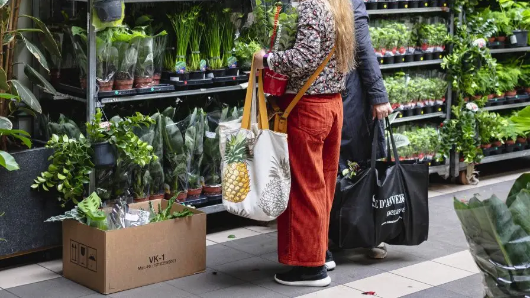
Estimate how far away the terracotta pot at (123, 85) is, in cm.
462.5
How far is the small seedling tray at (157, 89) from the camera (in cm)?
478.5
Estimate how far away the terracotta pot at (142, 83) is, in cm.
473.4
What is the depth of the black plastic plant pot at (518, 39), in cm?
681.2
